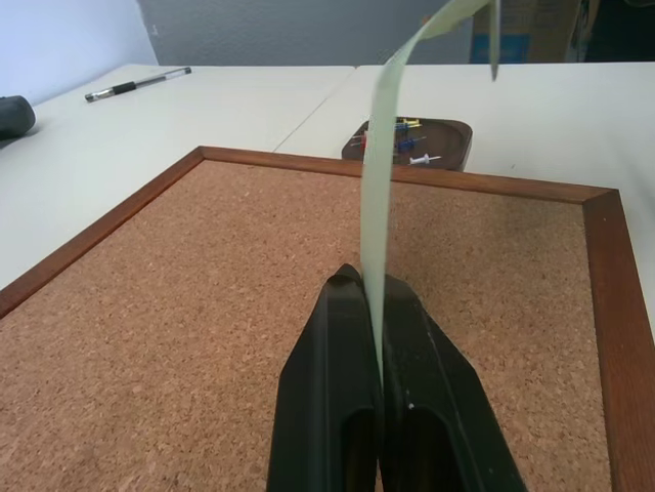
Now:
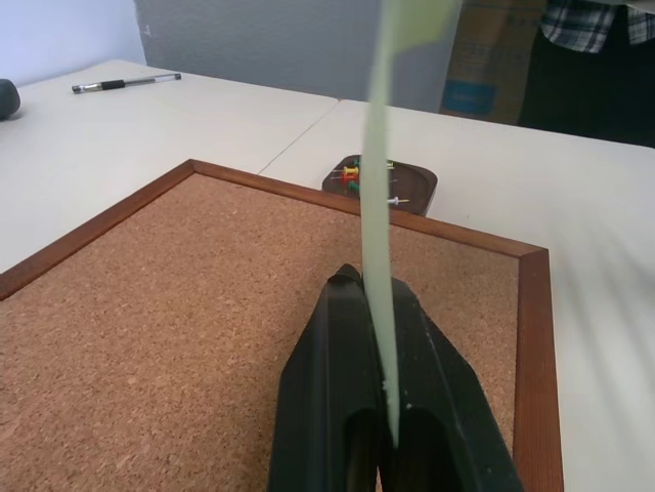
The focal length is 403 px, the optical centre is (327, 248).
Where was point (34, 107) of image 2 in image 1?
[49, 121]
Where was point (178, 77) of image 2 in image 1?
[188, 71]
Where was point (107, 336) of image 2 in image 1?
[112, 341]
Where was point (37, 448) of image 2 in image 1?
[33, 474]
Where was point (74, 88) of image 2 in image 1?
[87, 97]
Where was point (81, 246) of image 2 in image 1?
[87, 248]
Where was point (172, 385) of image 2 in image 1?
[181, 391]
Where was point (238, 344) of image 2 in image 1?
[254, 337]
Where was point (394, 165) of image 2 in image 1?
[420, 122]
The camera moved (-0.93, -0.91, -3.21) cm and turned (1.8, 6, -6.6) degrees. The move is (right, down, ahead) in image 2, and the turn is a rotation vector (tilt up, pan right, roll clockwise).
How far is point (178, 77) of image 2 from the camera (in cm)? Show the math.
Match in image 1: (188, 71)
Lens distortion: small
Corrected for the turn = (188, 71) rotated by (-1.8, -6, 6.6) degrees = (163, 62)
Parallax in x = 163 − 178 = -15 px
Pixels from centre = 163 − 327 = -164 px
Depth = (focal length × move right − pixels from centre × move ahead) ÷ parallax = (403 × (-0.93) − (-164) × (-3.21)) ÷ (-15) = (-374.79 − 526.44) ÷ (-15) = -901.23 ÷ (-15) = 60.1 cm
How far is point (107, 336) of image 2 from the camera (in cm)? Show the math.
Match in image 1: (112, 341)
Lens distortion: small
Corrected for the turn = (112, 341) rotated by (-1.8, -6, 6.6) degrees = (42, 331)
Parallax in x = 42 − 107 = -65 px
Pixels from centre = 42 − 327 = -285 px
Depth = (focal length × move right − pixels from centre × move ahead) ÷ parallax = (403 × (-0.93) − (-285) × (-3.21)) ÷ (-65) = (-374.79 − 914.85) ÷ (-65) = -1289.64 ÷ (-65) = 19.8 cm
